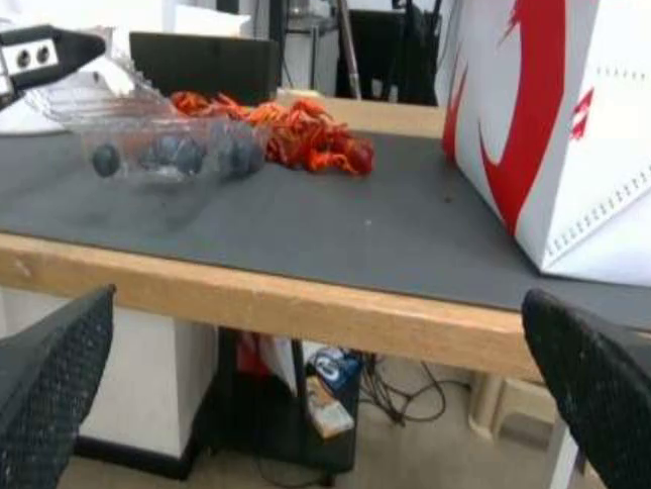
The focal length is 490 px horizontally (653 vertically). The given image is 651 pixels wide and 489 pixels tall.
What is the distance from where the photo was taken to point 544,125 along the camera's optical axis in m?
0.336

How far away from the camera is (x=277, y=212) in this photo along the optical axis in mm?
396

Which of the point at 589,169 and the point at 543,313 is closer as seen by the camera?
the point at 543,313

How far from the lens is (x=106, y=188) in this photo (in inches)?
16.24

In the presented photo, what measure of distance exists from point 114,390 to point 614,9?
1.201m

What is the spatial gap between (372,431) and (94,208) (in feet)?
3.907

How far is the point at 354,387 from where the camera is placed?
1425 millimetres

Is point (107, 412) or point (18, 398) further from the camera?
point (107, 412)

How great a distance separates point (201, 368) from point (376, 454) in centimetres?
52.2

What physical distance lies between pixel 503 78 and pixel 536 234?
10.4 centimetres

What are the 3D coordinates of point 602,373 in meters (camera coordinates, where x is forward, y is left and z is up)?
(0.098, -0.052, -0.019)

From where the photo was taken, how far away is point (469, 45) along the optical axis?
457 millimetres

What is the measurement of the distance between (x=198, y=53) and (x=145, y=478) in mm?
859

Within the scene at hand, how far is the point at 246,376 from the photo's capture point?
144.4 centimetres

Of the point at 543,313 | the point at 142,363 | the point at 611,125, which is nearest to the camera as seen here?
the point at 543,313

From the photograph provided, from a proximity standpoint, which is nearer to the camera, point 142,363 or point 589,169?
point 589,169

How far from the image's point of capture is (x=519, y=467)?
1.388 metres

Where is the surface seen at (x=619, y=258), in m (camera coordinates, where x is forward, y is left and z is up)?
(0.329, -0.185, -0.007)

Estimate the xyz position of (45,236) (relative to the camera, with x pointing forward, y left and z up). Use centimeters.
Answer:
(32.4, 19.6, 0.4)

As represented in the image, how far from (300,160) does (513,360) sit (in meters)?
0.275

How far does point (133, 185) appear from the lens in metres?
0.422

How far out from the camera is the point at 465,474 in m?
1.345

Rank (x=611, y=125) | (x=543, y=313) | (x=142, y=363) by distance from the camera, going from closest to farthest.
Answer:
(x=543, y=313) < (x=611, y=125) < (x=142, y=363)
